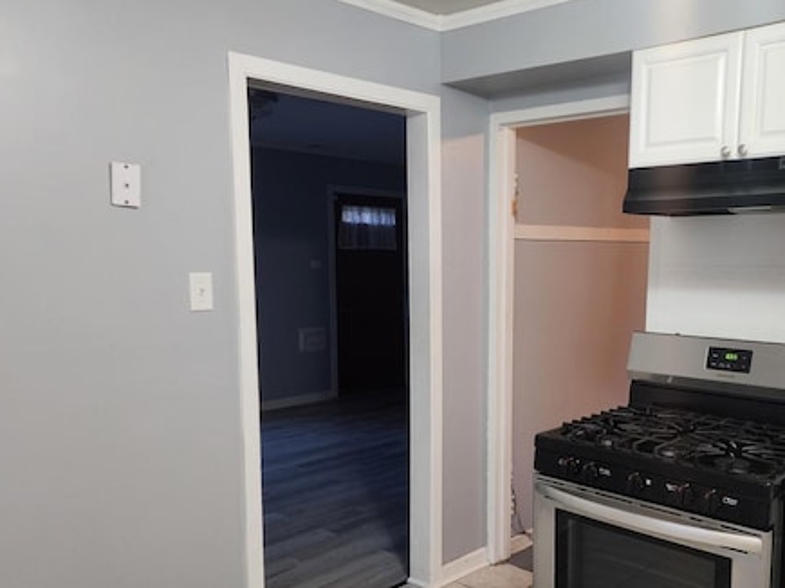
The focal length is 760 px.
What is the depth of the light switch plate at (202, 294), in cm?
231.4
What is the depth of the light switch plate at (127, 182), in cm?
210.9
